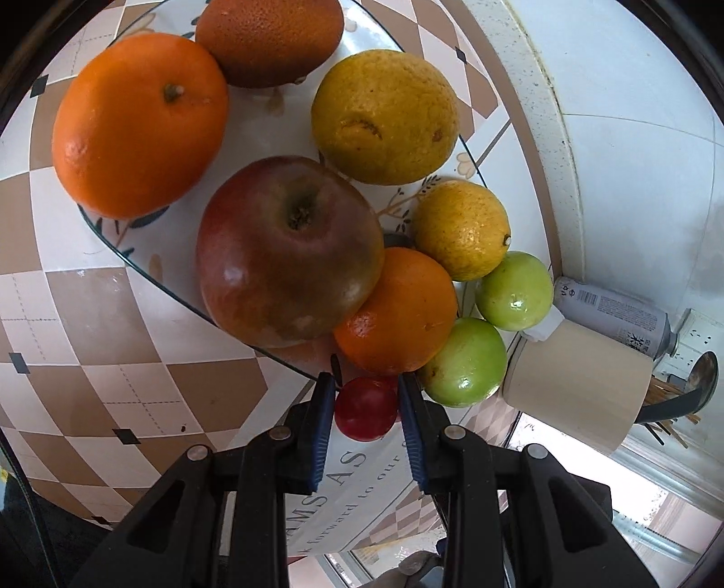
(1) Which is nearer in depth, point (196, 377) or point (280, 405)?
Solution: The nearer one is point (196, 377).
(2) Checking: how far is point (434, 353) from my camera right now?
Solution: About 13.0cm from the camera.
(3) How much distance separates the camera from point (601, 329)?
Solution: Point (601, 329) sits about 28.7cm away.
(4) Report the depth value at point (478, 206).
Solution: Maybe 12.3cm.
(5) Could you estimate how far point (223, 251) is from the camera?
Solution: It's roughly 6.3cm from the lens.
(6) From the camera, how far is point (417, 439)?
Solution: It's roughly 7.9cm from the lens.
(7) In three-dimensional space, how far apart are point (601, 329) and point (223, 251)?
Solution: ~43.6cm
